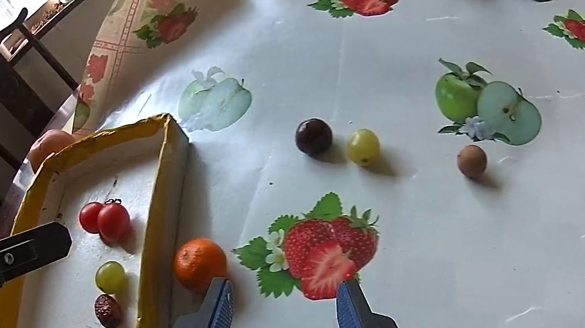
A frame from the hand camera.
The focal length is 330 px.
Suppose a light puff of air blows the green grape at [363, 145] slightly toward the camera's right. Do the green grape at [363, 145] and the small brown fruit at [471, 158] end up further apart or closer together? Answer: Closer together.
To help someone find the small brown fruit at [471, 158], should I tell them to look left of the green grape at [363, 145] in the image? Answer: No.
